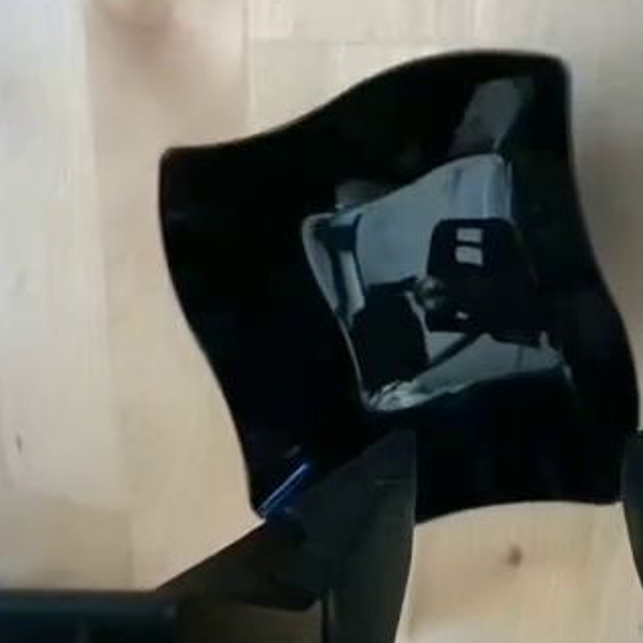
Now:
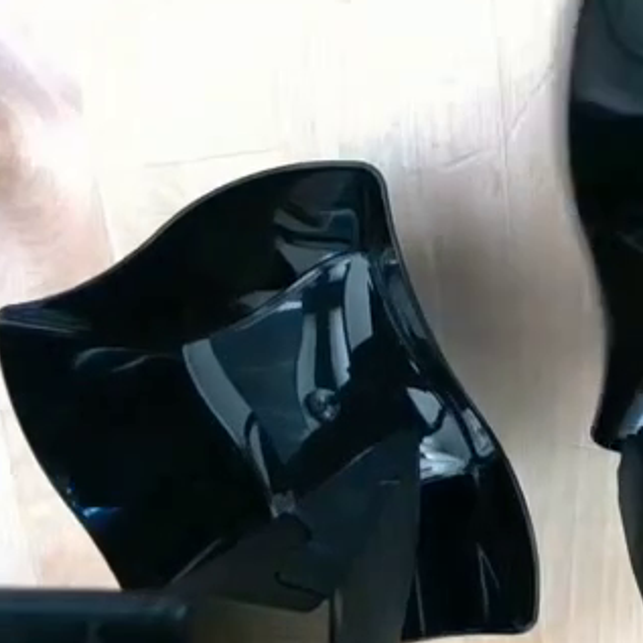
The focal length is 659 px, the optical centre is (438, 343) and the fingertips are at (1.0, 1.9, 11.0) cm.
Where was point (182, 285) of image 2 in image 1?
[325, 156]
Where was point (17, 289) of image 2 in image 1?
[145, 142]
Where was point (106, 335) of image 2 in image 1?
[242, 194]
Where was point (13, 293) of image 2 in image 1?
[140, 146]
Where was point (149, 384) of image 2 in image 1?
[279, 247]
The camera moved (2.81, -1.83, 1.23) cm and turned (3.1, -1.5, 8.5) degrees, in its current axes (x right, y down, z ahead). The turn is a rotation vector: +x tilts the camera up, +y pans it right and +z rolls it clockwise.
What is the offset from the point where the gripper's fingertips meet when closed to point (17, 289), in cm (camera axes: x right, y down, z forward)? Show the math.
Same point in image 1: (145, 142)
Lens distortion: small
With the camera's turn undone = (145, 142) rotated by (-3.1, 1.5, -8.5) degrees = (146, 225)
Disparity in x = 146 - 17 = 129 px
Pixels from centre = 146 - 438 = -292 px
Depth = (focal length * move right - pixels from centre * move ahead) / disparity = (659 * 2.81 - (-292) * 1.23) / 129 = (1851.79 - (-359.16)) / 129 = 2210.95 / 129 = 17.1 cm
Right of the camera = (x - centre x) * depth / focal length = (17 - 438) * 17.1 / 659 = -10.9 cm
Down from the camera = (y - centre y) * depth / focal length = (289 - 343) * 17.1 / 659 = -1.4 cm
Offset = (right, down, depth) - fingertips = (-10.9, -1.4, 17.1) - (1.0, 1.9, 11.0) = (-11.9, -3.3, 6.1) cm
Between the fingers? no
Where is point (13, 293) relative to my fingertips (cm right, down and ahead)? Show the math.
Same point in image 1: (140, 146)
Lens distortion: small
With the camera's turn undone = (140, 146) rotated by (-3.1, 1.5, -8.5) degrees = (142, 230)
Disparity in x = 142 - 13 = 129 px
Pixels from centre = 142 - 438 = -296 px
Depth = (focal length * move right - pixels from centre * move ahead) / disparity = (659 * 2.81 - (-296) * 1.23) / 129 = (1851.79 - (-364.08)) / 129 = 2215.87 / 129 = 17.2 cm
Right of the camera: about -11.3 cm
Down from the camera: about -1.3 cm
Offset = (right, down, depth) - fingertips = (-11.3, -1.3, 17.2) - (1.0, 1.9, 11.0) = (-12.3, -3.2, 6.2) cm
Between the fingers? no
